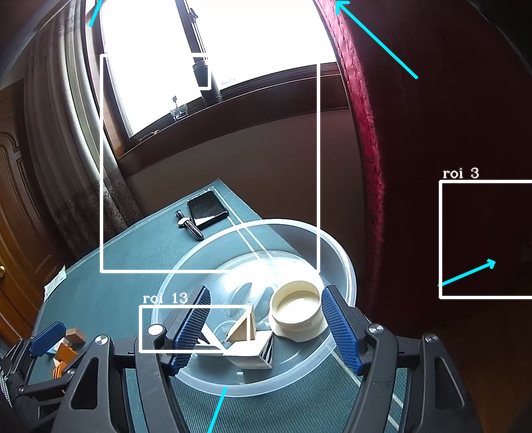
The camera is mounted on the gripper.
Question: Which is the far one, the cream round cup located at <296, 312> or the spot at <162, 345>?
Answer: The cream round cup located at <296, 312>.

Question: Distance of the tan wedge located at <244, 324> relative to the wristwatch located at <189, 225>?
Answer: Approximately 27.1 centimetres.

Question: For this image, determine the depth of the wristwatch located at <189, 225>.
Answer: Approximately 38.3 centimetres.

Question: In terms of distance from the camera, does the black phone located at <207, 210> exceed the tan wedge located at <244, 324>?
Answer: Yes.

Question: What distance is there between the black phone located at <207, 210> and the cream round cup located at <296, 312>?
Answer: Approximately 32.5 centimetres.

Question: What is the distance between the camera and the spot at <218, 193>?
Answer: Approximately 51.9 centimetres.

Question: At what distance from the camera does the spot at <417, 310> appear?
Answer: Approximately 51.1 centimetres.

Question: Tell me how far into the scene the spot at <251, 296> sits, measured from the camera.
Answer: Approximately 23.1 centimetres.

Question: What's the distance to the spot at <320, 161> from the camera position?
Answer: Approximately 62.7 centimetres.

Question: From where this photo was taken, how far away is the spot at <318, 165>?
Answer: Approximately 63.7 centimetres.

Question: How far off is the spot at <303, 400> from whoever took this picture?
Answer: Approximately 12.6 centimetres.

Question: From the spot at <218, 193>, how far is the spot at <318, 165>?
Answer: Approximately 34.1 centimetres.

